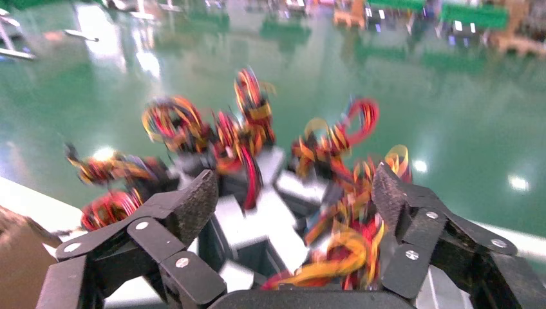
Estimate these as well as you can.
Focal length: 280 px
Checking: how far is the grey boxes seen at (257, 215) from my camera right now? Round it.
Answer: about 1 foot
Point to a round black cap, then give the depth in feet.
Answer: not visible
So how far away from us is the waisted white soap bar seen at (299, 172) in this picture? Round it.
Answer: no waisted white soap bar in view
